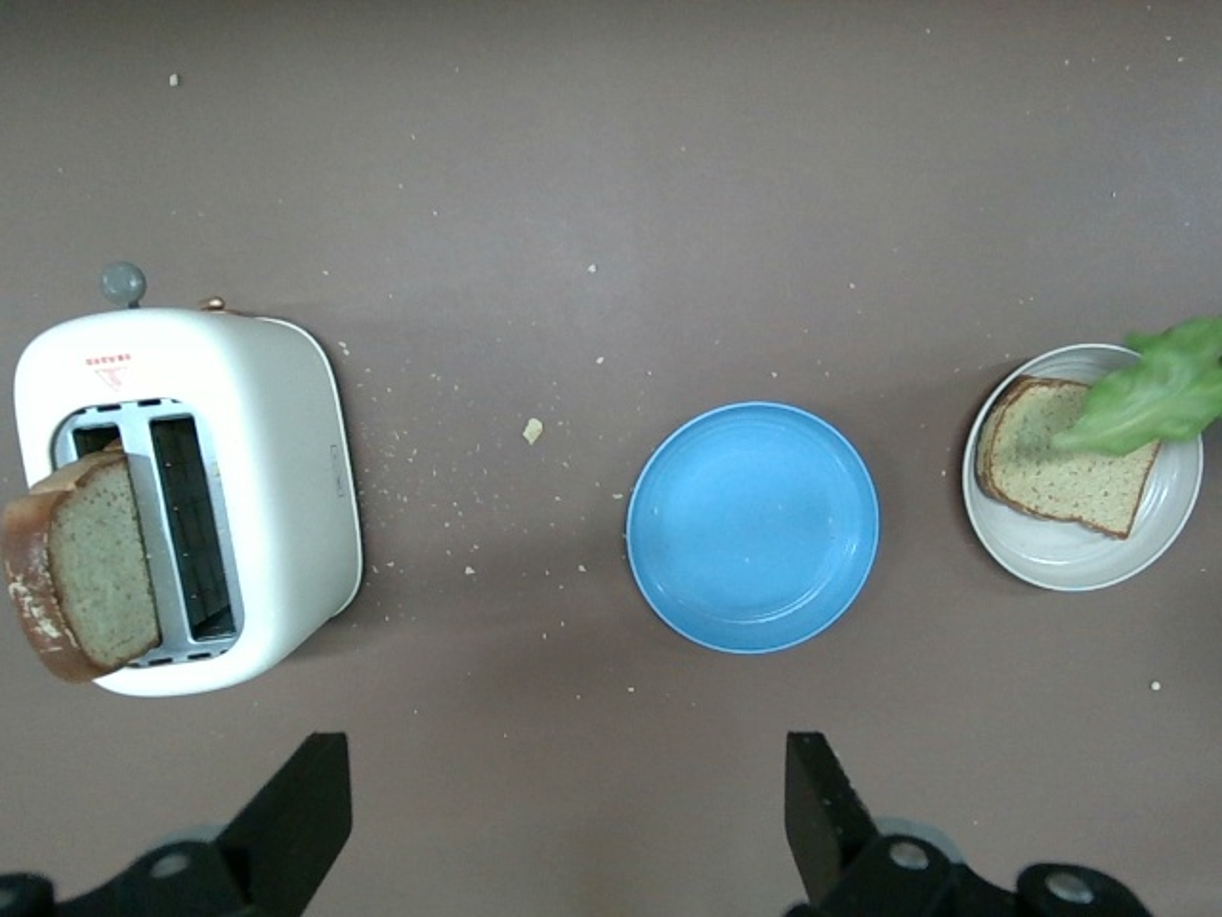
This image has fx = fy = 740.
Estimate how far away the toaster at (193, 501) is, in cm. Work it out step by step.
Physical span: about 21.7 cm
Edges: (158, 307), (227, 685)
Span in the image = sqrt((227 - 158)^2 + (685 - 307)^2) = 384 px
Depth = focal length * physical span / span in the image = 740 * 21.7 / 384 = 41.8 cm
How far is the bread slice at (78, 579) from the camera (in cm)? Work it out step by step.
Physical span: about 10.6 cm
Edges: (57, 471), (97, 677)
Span in the image = sqrt((97 - 57)^2 + (677 - 471)^2) = 210 px
Depth = focal length * physical span / span in the image = 740 * 10.6 / 210 = 37.4 cm
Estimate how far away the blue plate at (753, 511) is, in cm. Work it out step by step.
Physical span: about 20.0 cm
Edges: (627, 528), (877, 528)
Span in the image = 877 - 627 = 250 px
Depth = focal length * physical span / span in the image = 740 * 20.0 / 250 = 59.2 cm
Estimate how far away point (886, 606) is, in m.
0.616
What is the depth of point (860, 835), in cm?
11.3
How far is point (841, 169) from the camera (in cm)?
57.3
